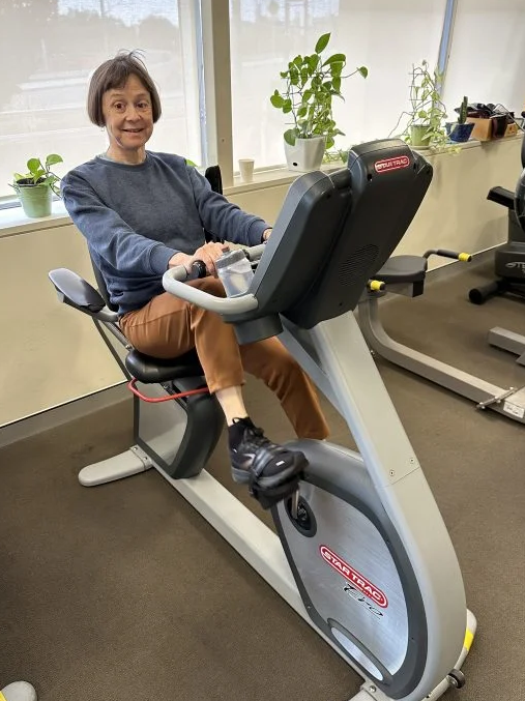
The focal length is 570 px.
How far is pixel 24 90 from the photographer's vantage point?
2.21 m

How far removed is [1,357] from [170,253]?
3.93ft

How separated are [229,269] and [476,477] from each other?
1452 millimetres

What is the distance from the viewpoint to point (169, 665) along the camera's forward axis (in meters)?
1.51

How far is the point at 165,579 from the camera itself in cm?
175

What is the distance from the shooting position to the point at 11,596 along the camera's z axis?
170cm

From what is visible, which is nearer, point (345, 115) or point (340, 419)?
point (340, 419)

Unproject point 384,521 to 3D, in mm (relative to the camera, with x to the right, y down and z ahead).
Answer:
(250, 350, 1175)

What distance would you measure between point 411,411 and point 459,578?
1417 mm

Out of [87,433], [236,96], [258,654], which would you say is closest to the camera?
[258,654]

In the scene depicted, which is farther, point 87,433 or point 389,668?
point 87,433

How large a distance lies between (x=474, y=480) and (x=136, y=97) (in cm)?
175

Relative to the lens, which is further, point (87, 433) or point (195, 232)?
point (87, 433)

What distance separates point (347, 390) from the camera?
116 centimetres

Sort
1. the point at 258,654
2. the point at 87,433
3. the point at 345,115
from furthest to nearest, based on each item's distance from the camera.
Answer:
1. the point at 345,115
2. the point at 87,433
3. the point at 258,654

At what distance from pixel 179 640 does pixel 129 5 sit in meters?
2.41

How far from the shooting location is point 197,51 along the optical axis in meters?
2.62

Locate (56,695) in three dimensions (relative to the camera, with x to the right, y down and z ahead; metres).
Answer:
(-0.52, 0.87, 1.43)

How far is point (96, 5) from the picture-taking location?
2294mm

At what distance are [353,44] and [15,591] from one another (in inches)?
127

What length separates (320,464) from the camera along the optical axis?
1.32 m

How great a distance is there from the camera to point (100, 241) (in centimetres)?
158

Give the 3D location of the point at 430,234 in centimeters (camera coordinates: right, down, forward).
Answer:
(113, -78, 387)
